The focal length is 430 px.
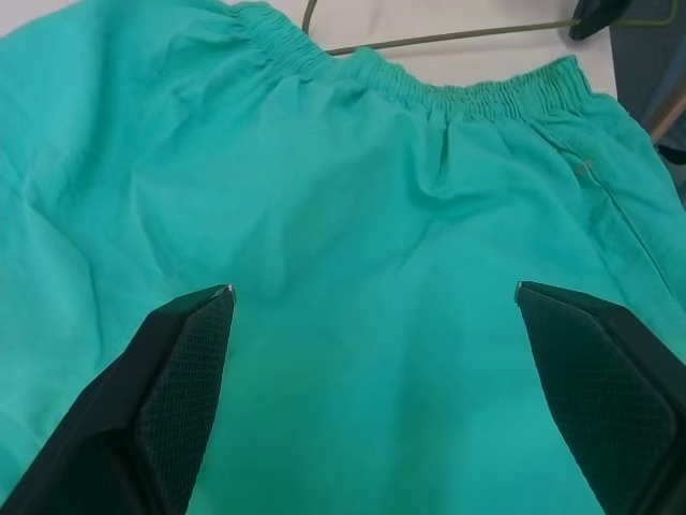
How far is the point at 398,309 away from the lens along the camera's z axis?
17.3 centimetres

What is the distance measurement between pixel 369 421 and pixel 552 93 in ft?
0.683

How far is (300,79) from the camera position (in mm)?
239

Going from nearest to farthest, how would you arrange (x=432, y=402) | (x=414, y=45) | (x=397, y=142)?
1. (x=432, y=402)
2. (x=397, y=142)
3. (x=414, y=45)

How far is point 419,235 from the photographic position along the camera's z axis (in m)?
0.194

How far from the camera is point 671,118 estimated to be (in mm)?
746

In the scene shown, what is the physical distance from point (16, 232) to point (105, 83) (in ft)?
0.320

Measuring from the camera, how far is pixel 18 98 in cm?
20.8

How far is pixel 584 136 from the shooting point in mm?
226

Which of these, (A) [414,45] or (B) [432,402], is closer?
(B) [432,402]

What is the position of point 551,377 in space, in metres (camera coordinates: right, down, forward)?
(0.045, 0.025, 0.090)

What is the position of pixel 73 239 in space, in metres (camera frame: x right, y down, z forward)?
(-0.112, -0.009, 0.174)

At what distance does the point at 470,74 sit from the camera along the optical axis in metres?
0.276

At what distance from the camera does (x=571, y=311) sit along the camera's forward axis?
82mm

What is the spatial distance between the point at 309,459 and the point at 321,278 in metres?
0.068

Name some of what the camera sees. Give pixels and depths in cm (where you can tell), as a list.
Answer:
- wire hanger [441, 38]
- teal shorts [354, 225]: 18.5 cm

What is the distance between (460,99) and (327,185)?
11.3cm

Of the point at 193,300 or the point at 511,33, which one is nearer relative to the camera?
the point at 193,300
